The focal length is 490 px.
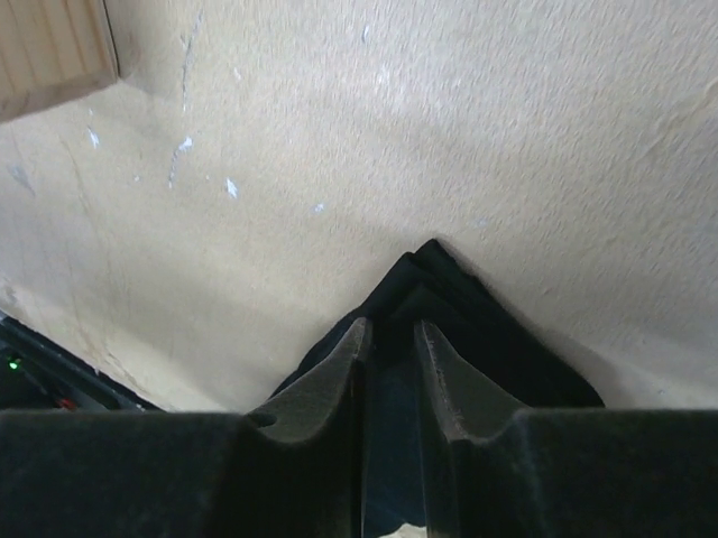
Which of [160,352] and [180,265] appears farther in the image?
[160,352]

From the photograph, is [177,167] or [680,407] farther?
[177,167]

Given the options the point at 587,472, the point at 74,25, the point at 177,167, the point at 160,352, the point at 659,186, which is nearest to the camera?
the point at 587,472

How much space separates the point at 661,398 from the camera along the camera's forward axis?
131 mm

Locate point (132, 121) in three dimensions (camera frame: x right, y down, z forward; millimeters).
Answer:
(-82, -54, 185)

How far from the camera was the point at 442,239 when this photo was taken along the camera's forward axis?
14.0 centimetres

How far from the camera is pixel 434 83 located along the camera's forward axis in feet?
0.376

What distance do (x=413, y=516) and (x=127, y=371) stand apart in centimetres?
23.9

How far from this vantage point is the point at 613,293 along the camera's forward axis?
0.120 m

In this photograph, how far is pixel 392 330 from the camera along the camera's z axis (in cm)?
16.3

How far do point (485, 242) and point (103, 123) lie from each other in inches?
6.07

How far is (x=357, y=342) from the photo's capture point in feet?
0.392

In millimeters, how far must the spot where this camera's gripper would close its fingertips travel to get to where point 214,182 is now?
85

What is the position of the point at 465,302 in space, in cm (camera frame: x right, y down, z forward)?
(3.2, 1.0, 14.4)

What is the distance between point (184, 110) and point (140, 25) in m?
0.027

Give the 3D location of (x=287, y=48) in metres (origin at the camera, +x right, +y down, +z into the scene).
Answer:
(-0.019, -0.058, 0.131)

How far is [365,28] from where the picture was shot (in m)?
0.116

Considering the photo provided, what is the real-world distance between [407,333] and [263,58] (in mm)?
93

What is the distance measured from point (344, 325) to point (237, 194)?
0.060m

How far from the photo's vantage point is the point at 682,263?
4.19 inches

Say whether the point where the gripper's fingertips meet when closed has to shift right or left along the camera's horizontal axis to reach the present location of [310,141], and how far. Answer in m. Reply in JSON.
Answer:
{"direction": "left", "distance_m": 0.025}

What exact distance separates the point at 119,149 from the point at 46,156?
58 millimetres

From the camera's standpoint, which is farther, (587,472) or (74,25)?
(74,25)

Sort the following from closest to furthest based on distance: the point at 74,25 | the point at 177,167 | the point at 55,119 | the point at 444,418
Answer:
the point at 444,418
the point at 74,25
the point at 177,167
the point at 55,119

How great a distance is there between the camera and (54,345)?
0.409 m

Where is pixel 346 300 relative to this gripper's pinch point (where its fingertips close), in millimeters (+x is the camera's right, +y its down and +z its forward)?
(-16, -6, 31)

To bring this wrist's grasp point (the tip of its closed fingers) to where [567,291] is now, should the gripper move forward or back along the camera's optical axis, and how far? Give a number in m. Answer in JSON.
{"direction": "back", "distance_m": 0.022}
